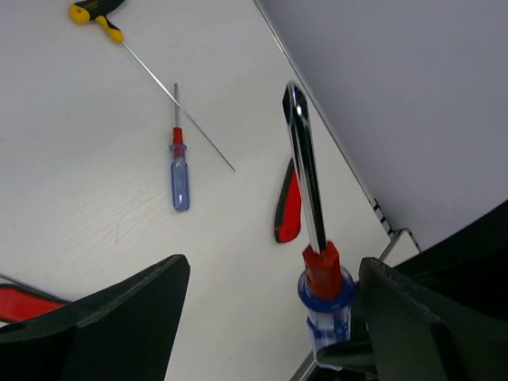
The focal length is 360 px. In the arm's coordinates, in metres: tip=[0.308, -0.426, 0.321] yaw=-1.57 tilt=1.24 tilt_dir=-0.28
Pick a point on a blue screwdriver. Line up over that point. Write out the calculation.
Blue screwdriver: pixel (180, 177)
Where the gripper would land: (273, 263)
Gap right in the picture ≈ 0.059 m (measured in the arm's xy plane; from this camera angle, the point appears left of the landing spot)
Gap up in the picture ≈ 0.139 m
Picture right, in the arm's axes = (cos(yaw), sin(yaw)) = (cos(-1.57), sin(-1.57)) = (0.001, -1.000)
Picture up, in the arm's axes = (-sin(yaw), cos(yaw)) = (1.000, 0.001)
Move = gap right · picture right + gap up · picture up = 0.059 · (0.001, -1.000) + 0.139 · (1.000, 0.001) = (0.139, -0.059) m
New position = tip + move = (0.308, -0.426) + (0.139, -0.059) = (0.447, -0.485) m
Distance to move = √(0.139² + (-0.059)²) = 0.151 m
Already lined up (within 0.02 m)? 0.151 ≥ 0.02, so no
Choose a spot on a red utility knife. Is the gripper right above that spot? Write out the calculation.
Red utility knife: pixel (287, 218)
Where the gripper would land: (273, 263)
Gap right in the picture ≈ 0.214 m
Gap up in the picture ≈ 0.114 m
Picture right, in the arm's axes = (cos(yaw), sin(yaw)) = (cos(-1.57), sin(-1.57)) = (0.001, -1.000)
Picture up, in the arm's axes = (-sin(yaw), cos(yaw)) = (1.000, 0.001)
Move = gap right · picture right + gap up · picture up = 0.214 · (0.001, -1.000) + 0.114 · (1.000, 0.001) = (0.114, -0.214) m
New position = tip + move = (0.308, -0.426) + (0.114, -0.214) = (0.422, -0.640) m
Distance to move = √(0.114² + (-0.214)²) = 0.242 m
Lined up (within 0.02 m)? 0.242 ≥ 0.02, so no
